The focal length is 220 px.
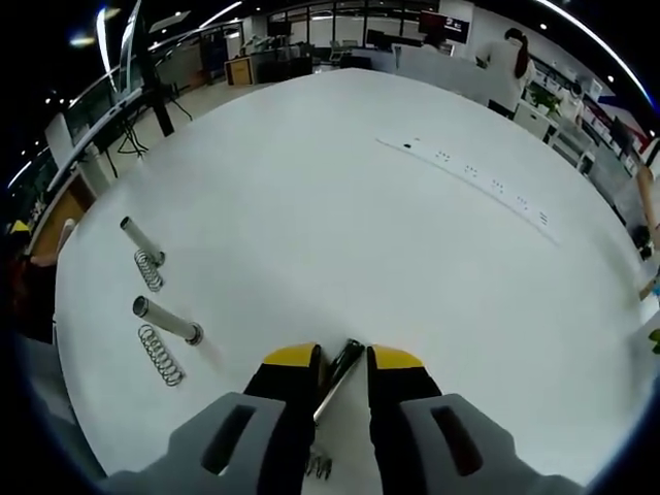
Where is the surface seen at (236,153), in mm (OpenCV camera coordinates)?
(-139, -136, 255)

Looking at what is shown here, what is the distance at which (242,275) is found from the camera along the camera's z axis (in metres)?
0.153

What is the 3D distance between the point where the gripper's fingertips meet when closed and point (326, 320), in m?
0.024

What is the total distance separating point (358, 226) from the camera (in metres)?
0.181

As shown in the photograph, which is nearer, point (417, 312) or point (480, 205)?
point (417, 312)

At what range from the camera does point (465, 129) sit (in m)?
0.332

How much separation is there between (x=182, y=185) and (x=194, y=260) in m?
0.138

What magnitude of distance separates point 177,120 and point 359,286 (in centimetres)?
449.1

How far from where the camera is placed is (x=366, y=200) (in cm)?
19.8

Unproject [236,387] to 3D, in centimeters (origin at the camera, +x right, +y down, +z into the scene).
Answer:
(-6.4, 8.6, 10.9)

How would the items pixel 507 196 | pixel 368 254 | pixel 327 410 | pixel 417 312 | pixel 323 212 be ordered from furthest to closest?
pixel 507 196
pixel 323 212
pixel 368 254
pixel 417 312
pixel 327 410

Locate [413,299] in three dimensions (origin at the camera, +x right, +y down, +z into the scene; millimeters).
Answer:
(53, 33, 145)

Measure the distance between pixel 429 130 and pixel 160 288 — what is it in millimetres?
421

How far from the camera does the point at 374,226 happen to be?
181mm

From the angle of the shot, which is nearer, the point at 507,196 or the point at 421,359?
the point at 421,359

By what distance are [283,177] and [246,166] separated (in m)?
0.059

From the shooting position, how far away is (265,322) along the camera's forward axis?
135 mm

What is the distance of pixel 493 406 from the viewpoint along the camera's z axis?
0.095 meters

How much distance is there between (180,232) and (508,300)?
310 mm

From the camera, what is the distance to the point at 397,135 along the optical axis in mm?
280

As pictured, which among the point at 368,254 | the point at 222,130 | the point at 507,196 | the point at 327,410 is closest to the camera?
the point at 327,410

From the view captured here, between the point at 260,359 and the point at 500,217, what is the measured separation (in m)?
0.266

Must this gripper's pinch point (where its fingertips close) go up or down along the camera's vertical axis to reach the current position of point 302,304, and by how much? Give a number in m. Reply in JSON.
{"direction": "up", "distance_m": 0.027}

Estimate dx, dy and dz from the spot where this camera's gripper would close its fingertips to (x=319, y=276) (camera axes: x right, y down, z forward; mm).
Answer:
(-17, -44, 29)

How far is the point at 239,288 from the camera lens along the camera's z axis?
148 mm

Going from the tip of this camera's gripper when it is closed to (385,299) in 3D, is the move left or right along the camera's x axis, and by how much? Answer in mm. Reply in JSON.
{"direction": "right", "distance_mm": 28}

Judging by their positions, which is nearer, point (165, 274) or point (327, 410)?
point (327, 410)
